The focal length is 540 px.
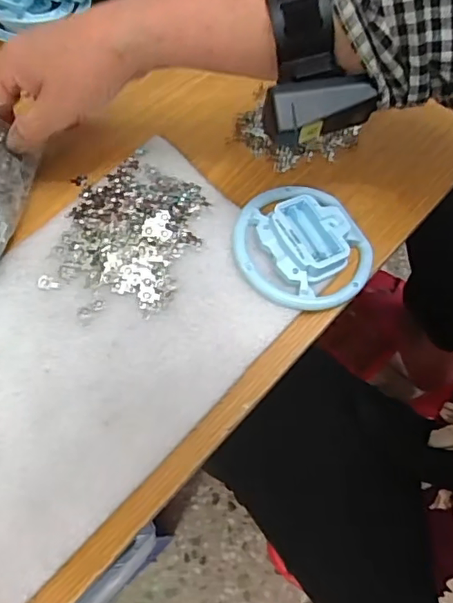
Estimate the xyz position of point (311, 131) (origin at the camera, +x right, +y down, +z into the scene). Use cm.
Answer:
(5.3, -10.7, 33.7)

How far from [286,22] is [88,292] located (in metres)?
0.219

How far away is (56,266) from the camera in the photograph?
1.289 ft

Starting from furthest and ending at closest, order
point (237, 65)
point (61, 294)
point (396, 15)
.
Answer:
point (61, 294) → point (237, 65) → point (396, 15)

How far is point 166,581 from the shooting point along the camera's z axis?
100.2 cm

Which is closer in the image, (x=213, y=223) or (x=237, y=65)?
(x=237, y=65)

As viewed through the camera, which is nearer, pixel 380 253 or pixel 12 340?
pixel 12 340

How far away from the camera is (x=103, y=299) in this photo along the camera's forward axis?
0.384 meters

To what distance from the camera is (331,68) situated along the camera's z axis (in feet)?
1.093

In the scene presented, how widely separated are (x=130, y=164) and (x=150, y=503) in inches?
10.10

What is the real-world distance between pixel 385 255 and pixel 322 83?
144 mm

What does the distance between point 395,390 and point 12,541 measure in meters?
0.996

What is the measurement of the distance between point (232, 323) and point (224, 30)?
0.621 ft

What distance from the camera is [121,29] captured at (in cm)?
32.1

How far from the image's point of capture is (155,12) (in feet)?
1.044

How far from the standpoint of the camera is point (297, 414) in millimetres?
466

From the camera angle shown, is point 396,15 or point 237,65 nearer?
point 396,15

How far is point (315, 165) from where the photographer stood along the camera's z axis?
1.465 ft

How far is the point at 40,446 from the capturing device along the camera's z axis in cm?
34.2

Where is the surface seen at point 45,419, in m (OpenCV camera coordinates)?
(-0.118, 0.076, 0.349)

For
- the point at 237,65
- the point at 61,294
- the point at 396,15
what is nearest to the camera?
the point at 396,15

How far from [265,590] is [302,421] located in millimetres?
703

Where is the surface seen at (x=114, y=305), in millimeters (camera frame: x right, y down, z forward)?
(-80, 3, 382)
